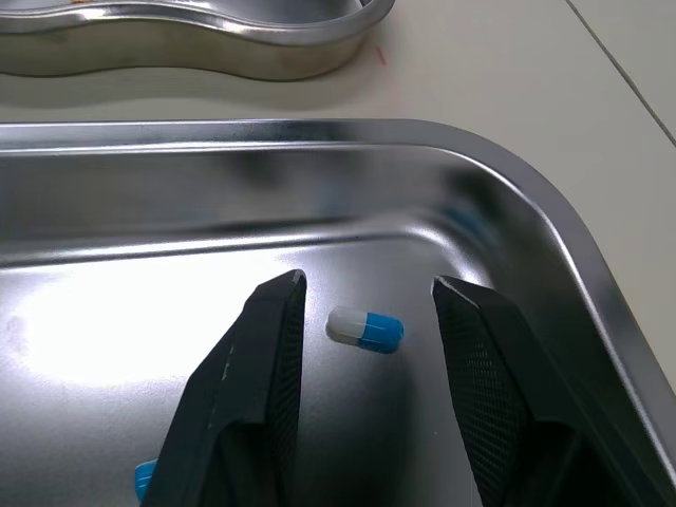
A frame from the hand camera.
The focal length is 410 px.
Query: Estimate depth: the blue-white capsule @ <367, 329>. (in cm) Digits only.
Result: 11
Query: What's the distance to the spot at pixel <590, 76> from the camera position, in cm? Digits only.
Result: 20
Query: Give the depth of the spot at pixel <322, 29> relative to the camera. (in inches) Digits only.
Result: 5
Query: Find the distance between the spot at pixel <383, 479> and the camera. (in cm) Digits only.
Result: 9
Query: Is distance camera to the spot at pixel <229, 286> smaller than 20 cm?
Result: yes
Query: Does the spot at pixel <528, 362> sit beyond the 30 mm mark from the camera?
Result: yes
